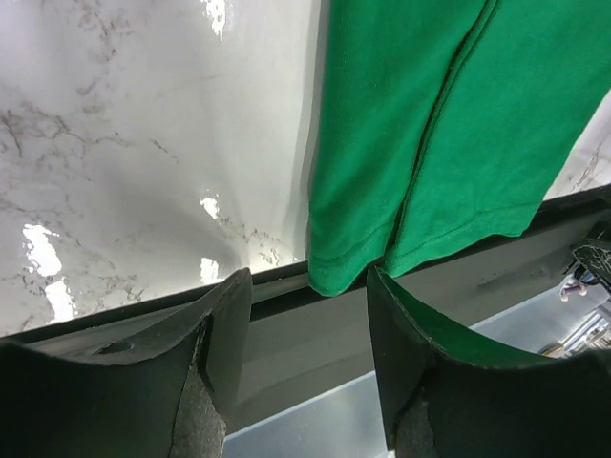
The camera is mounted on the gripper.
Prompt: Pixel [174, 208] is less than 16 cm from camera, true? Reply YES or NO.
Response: YES

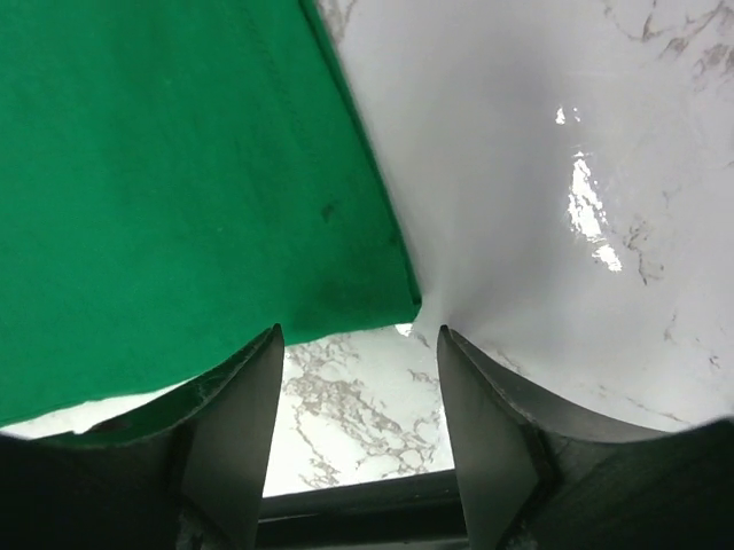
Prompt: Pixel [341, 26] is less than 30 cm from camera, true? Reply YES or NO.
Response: YES

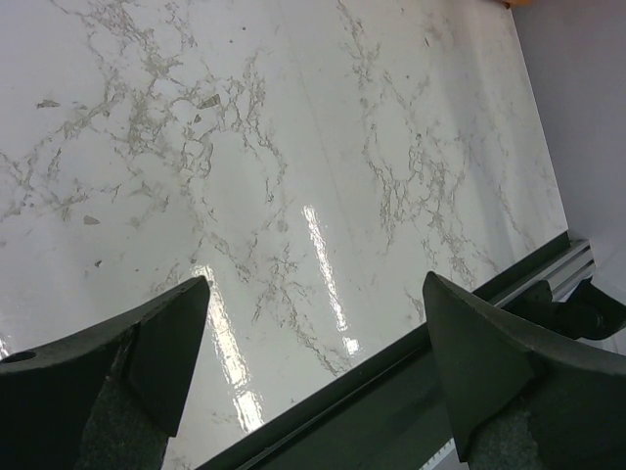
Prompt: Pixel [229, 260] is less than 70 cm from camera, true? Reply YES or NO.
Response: YES

